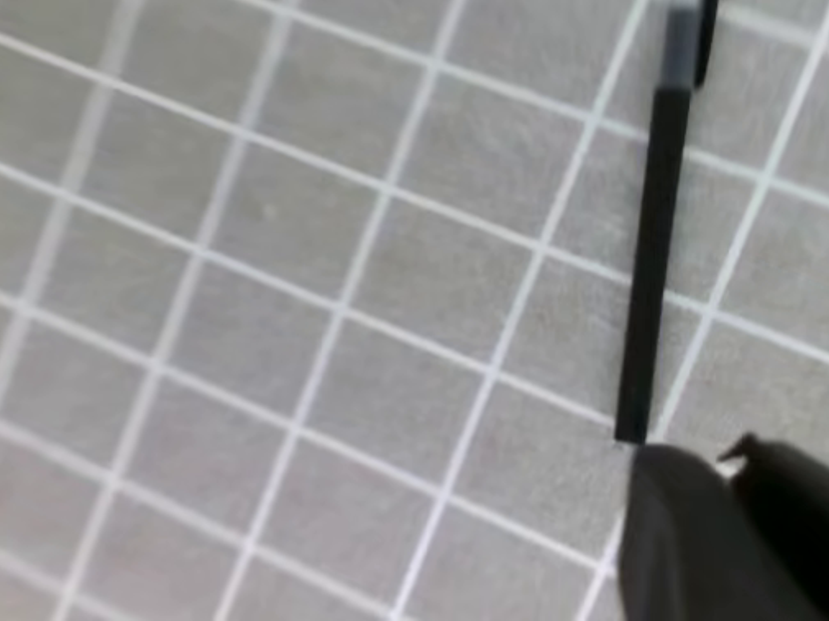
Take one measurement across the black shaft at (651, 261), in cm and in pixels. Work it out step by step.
Actual span ≈ 10.4 cm
Edges: (629, 440), (673, 88)
Apparent span = √((673 - 629)² + (440 - 88)²) = 355 px
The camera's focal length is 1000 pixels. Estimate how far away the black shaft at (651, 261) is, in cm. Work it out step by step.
Depth = focal length · actual span / apparent span = 1000 · 10.4 / 355 = 29.3 cm
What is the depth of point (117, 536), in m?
0.31
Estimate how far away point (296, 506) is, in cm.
30.1
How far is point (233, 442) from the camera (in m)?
0.30
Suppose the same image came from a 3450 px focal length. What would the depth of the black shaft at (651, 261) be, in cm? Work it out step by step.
Depth = focal length · actual span / apparent span = 3450 · 10.4 / 355 = 101.1 cm
